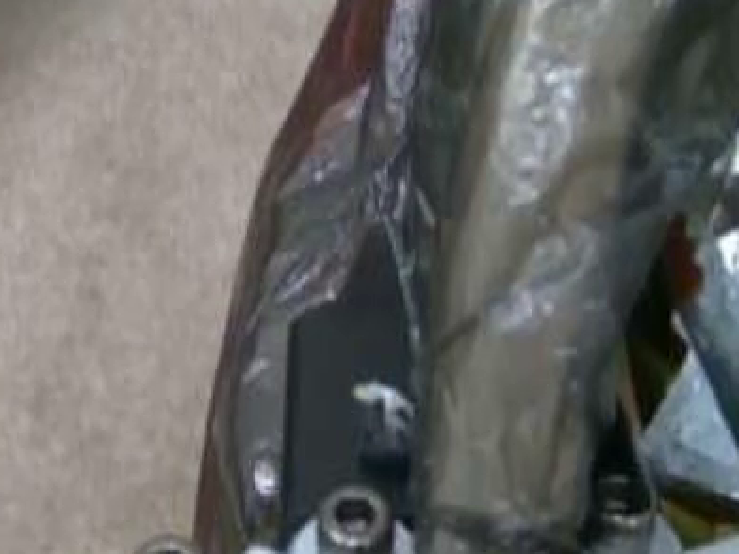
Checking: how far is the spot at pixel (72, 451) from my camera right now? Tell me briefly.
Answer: Measured from the camera, the spot at pixel (72, 451) is 43.0 cm away.
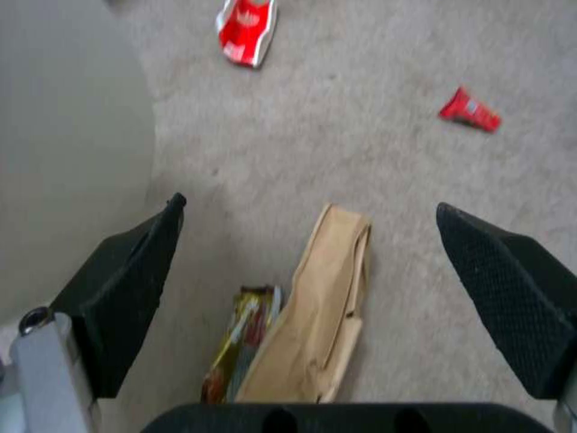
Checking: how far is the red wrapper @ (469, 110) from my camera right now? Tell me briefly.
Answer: Measured from the camera, the red wrapper @ (469, 110) is 37.9 cm away.
